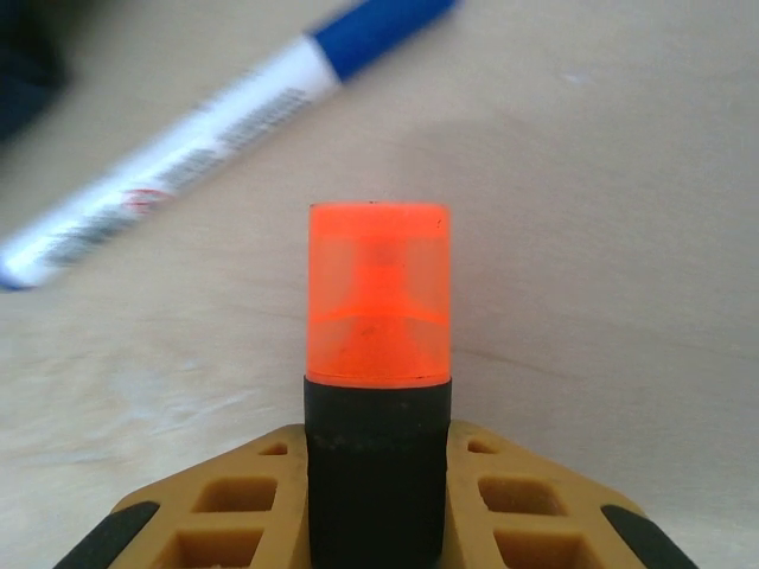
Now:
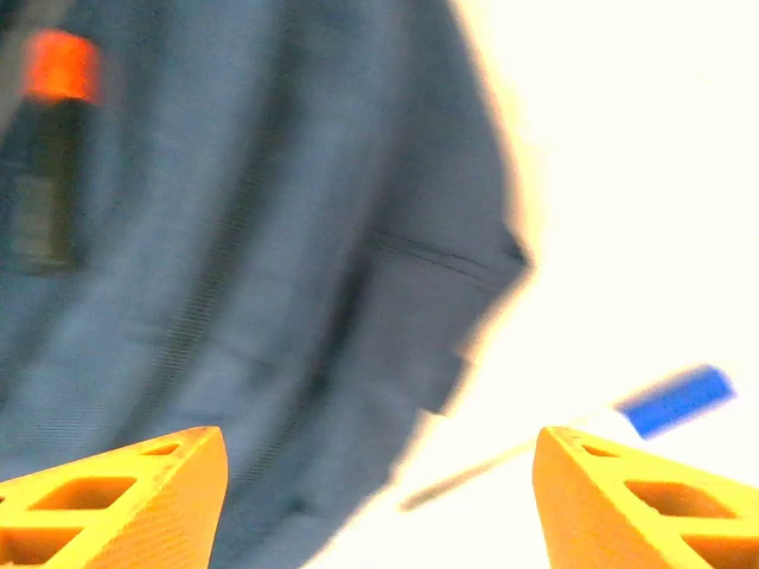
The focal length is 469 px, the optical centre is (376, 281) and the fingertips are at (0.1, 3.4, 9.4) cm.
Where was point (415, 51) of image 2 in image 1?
out of view
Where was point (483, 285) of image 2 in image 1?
out of view
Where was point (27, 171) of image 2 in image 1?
out of view
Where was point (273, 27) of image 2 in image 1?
out of view
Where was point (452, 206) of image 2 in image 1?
out of view
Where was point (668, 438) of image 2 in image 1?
[372, 82]
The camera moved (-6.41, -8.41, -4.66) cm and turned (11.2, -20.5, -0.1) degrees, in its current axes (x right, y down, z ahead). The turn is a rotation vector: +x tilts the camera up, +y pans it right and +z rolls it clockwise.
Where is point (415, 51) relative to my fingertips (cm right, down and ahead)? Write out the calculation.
Match in image 1: out of view, so can't triangulate
Depth by eye ≈ 16.7 cm
Right of the camera = (x − centre x) × depth / focal length = (415 − 376) × 16.7 / 469 = 1.4 cm
Down from the camera = (y − centre y) × depth / focal length = (51 − 281) × 16.7 / 469 = -8.2 cm
From the fingertips = (right, down, depth) − fingertips = (1.4, -8.2, 16.7) − (0.1, 3.4, 9.4) = (1.3, -11.6, 7.3) cm
Between the fingers? no
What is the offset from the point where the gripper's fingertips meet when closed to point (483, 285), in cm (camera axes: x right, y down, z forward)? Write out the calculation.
Match in image 1: out of view, so can't triangulate
Depth by eye ≈ 17.9 cm
Right of the camera = (x − centre x) × depth / focal length = (483 − 376) × 17.9 / 469 = 4.1 cm
Down from the camera = (y − centre y) × depth / focal length = (285 − 281) × 17.9 / 469 = 0.2 cm
From the fingertips = (right, down, depth) − fingertips = (4.1, 0.2, 17.9) − (0.1, 3.4, 9.4) = (4.0, -3.2, 8.5) cm
Between the fingers? no
